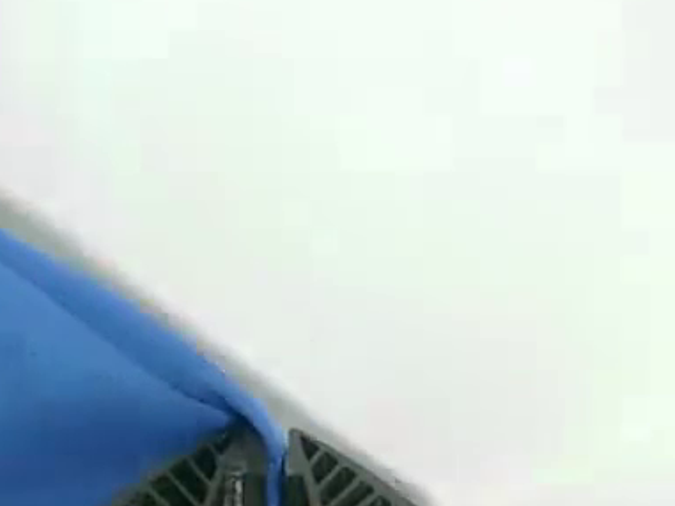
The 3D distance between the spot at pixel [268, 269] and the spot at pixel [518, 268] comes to 16.8 centimeters.
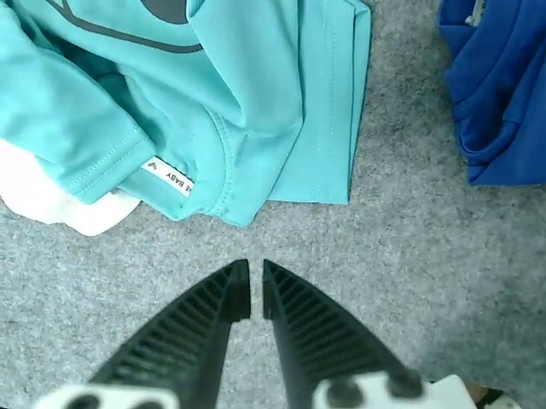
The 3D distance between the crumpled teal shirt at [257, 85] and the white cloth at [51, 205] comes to 14.0 centimeters.
